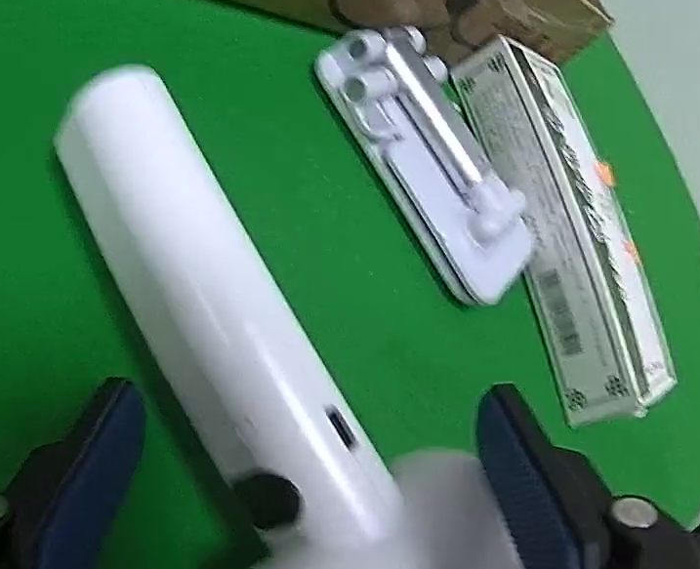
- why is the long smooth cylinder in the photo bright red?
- it isn't red, the long smooth cylinder is white.
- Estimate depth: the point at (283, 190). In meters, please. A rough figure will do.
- 0.18 m
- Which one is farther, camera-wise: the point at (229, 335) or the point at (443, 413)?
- the point at (443, 413)
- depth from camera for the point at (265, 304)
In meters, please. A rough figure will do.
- 0.12 m
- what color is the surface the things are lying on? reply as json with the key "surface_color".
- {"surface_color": "green"}
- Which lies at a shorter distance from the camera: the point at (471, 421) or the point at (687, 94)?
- the point at (471, 421)
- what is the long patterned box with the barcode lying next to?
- the folded white stand
